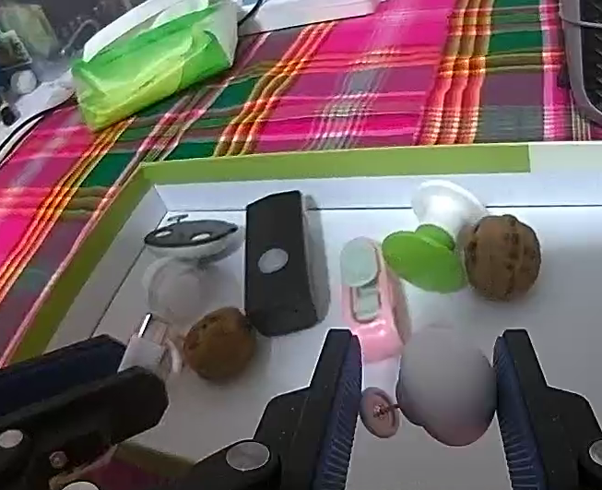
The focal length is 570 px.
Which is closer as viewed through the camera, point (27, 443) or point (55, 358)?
point (27, 443)

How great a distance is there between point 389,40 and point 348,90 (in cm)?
7.0

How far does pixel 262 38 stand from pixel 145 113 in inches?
4.78

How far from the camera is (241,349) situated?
214mm

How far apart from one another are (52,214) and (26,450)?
284 mm

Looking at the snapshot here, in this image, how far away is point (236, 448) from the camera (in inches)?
3.36

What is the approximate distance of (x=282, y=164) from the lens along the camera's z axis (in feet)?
0.86

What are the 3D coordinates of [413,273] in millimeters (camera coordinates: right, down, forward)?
(42, 11, 210)

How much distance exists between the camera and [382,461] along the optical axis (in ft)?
0.58

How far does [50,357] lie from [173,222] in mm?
158

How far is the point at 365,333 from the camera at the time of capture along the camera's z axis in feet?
0.63

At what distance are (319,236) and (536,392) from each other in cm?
17.7

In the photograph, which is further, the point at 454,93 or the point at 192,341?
the point at 454,93

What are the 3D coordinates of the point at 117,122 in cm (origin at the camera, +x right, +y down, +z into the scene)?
(-15.2, -9.5, 43.7)

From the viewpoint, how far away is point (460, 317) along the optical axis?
0.672 ft

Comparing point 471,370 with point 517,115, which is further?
point 517,115

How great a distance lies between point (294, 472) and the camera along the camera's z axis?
3.20 inches

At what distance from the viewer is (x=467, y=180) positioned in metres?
0.23

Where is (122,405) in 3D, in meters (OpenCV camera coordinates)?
(-0.050, 0.043, 0.145)

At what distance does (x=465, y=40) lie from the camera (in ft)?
1.17

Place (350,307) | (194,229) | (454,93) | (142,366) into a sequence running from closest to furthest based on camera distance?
(142,366), (350,307), (194,229), (454,93)

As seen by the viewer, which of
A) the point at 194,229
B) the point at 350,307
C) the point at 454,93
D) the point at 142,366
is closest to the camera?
the point at 142,366

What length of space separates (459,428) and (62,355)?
0.12m
